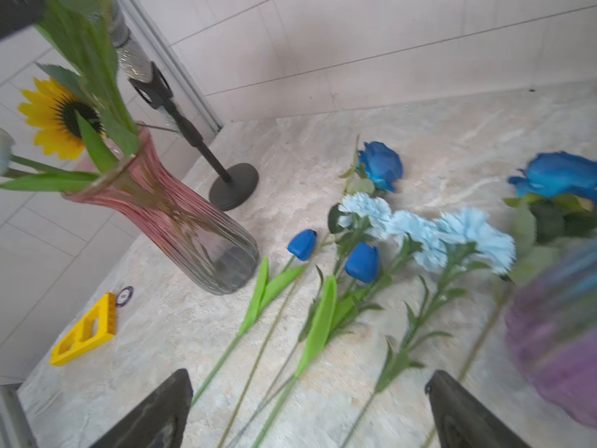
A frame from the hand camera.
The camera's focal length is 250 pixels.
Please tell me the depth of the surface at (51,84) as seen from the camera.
24.7 cm.
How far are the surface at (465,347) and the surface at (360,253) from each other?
12.8 cm.
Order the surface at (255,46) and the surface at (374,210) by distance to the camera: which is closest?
The surface at (374,210).
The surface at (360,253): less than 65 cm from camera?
Yes.
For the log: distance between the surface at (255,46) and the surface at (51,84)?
40.2 cm.
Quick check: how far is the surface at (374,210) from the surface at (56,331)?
71.5 cm.
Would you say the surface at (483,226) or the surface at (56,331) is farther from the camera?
The surface at (56,331).
